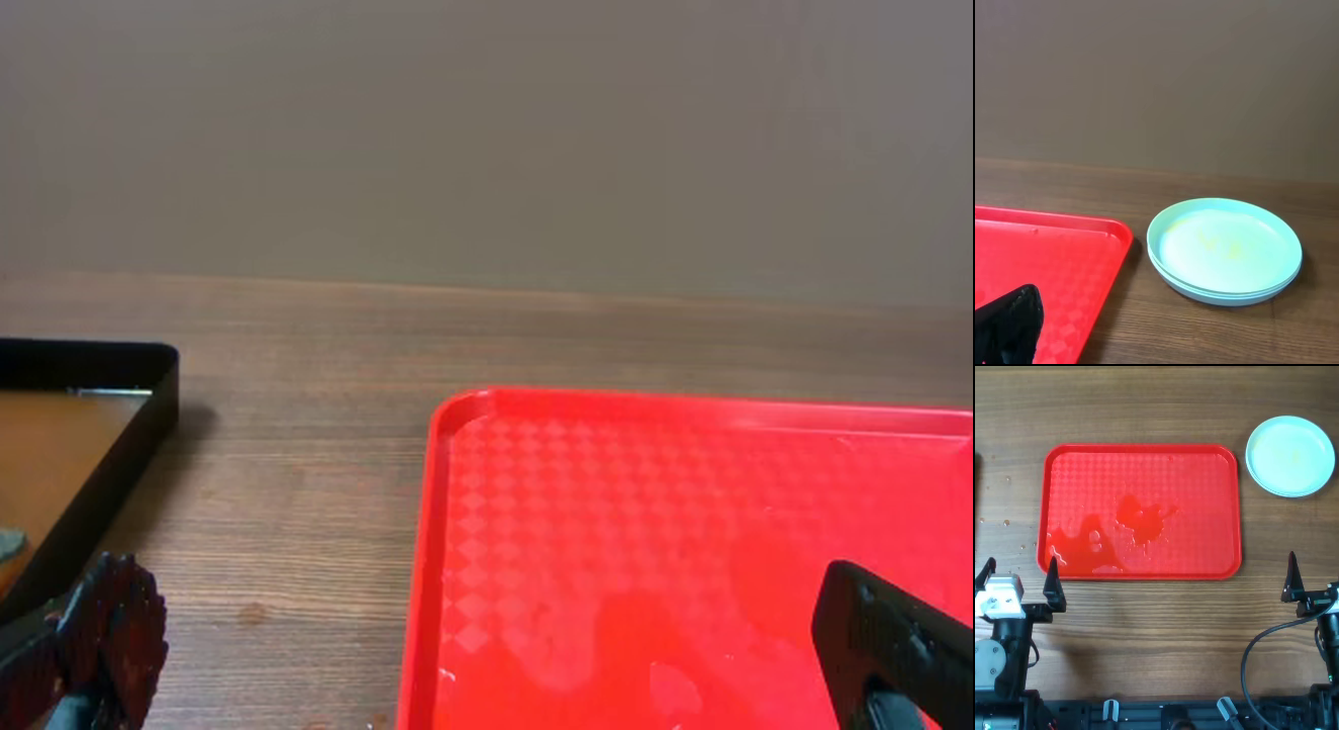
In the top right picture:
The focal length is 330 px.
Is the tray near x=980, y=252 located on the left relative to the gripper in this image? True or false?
true
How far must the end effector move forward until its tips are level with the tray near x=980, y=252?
about 24.5 centimetres
